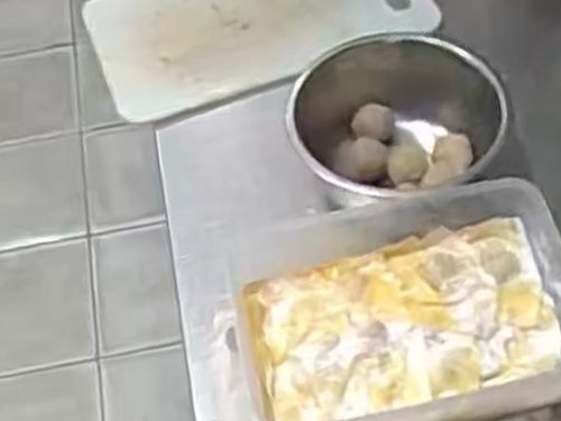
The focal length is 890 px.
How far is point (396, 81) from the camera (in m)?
0.690
